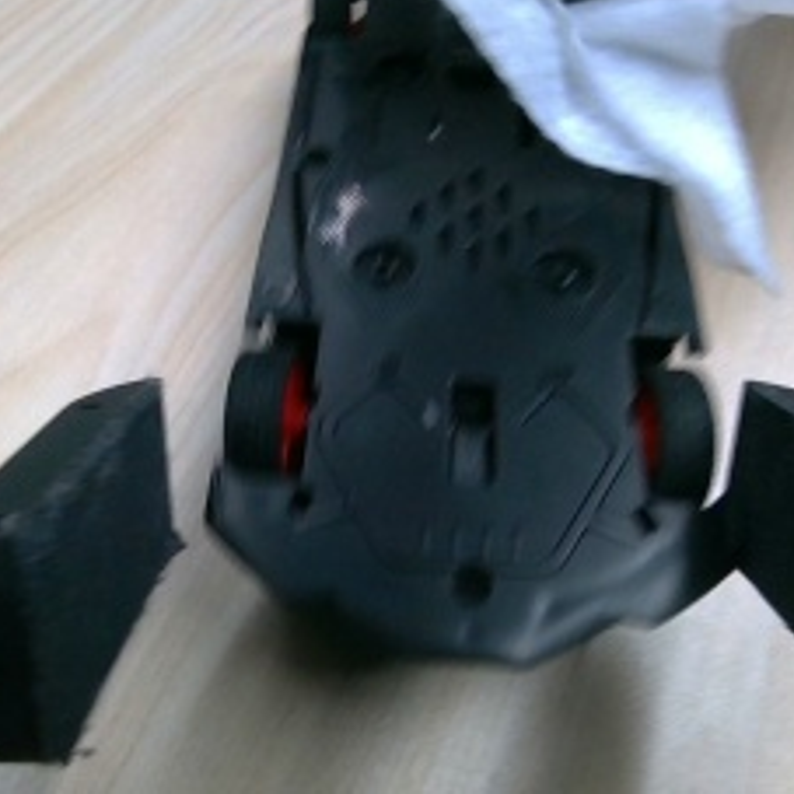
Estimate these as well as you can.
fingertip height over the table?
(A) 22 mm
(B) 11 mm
A
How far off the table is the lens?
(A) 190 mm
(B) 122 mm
B
